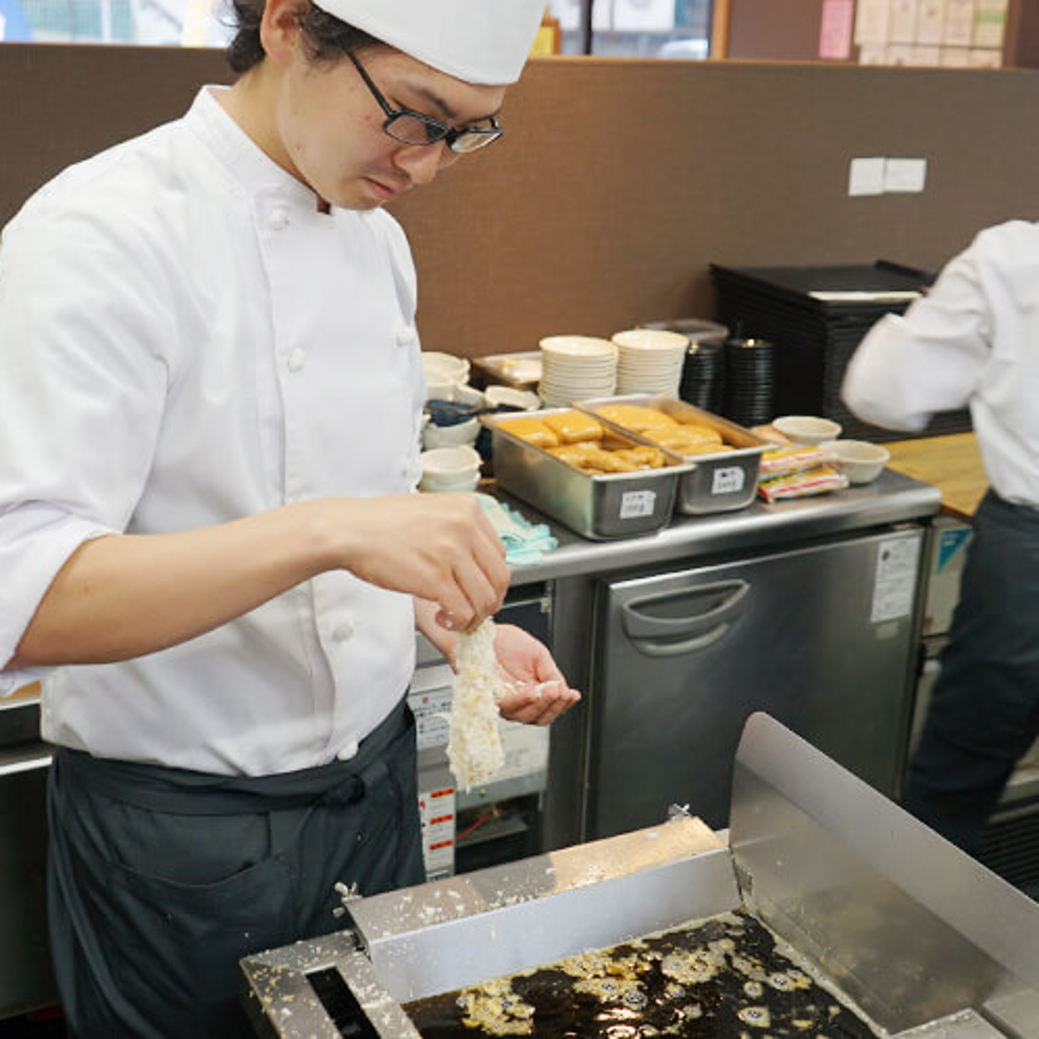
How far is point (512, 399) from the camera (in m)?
2.96
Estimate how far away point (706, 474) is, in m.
2.63
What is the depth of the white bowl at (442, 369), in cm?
300.8
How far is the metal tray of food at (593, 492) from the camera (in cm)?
252.5
